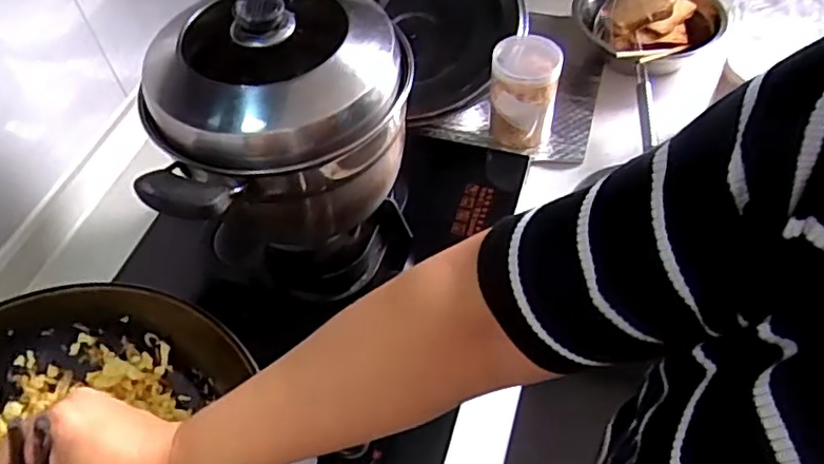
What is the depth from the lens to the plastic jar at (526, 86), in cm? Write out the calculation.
Edge pixels: (533, 34), (511, 149)
Actual span parallel to the image plane: about 16.2 cm
Apparent span = sqrt((533 - 511)^2 + (149 - 34)^2) = 117 px
Focal length: about 650 px
Distance = focal length * actual span / apparent span = 650 * 16.2 / 117 = 90.0 cm
